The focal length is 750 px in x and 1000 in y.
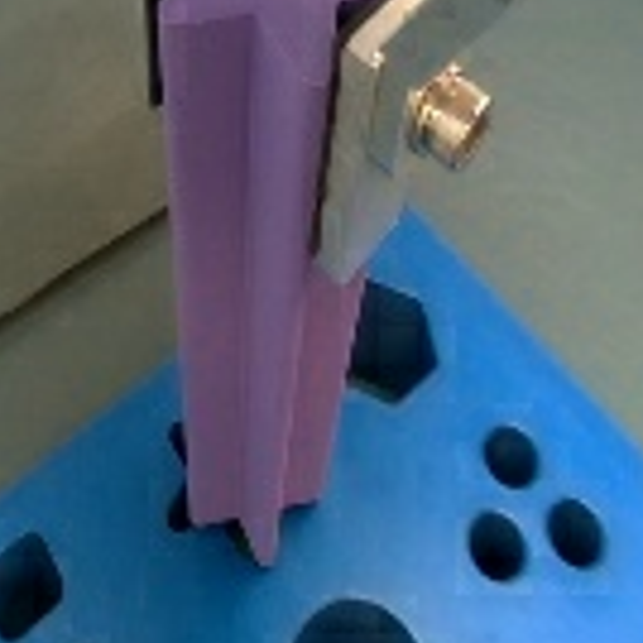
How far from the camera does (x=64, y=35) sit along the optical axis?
12.77 inches

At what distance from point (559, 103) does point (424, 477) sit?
0.777 feet

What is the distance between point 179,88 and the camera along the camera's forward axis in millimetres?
127

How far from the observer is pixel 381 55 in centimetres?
10.9

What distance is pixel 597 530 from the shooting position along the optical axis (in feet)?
0.84

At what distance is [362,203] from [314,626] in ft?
0.46

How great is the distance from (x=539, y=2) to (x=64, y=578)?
38.6 cm

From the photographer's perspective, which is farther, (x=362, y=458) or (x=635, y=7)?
(x=635, y=7)

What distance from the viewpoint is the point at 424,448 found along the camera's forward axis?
26.2cm

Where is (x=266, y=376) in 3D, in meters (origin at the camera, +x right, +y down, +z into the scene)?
(-0.013, 0.009, 0.169)

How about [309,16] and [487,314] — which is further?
[487,314]

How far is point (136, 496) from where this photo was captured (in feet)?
0.79

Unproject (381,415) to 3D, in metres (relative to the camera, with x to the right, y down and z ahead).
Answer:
(0.020, 0.024, 0.266)

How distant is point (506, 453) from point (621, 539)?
40 millimetres

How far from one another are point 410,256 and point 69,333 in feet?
0.49

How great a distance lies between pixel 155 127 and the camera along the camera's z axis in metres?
0.35

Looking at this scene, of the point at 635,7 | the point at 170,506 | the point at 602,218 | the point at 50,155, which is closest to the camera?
the point at 170,506

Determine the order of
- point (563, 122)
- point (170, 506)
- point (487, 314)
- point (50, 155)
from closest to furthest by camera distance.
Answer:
point (170, 506)
point (487, 314)
point (50, 155)
point (563, 122)

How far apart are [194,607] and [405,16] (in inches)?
6.36

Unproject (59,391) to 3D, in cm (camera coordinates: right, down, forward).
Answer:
(-11.3, 2.3, 31.3)

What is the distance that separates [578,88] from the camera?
1.438 ft

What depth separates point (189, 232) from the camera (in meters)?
0.15

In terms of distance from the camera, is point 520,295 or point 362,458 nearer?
point 362,458
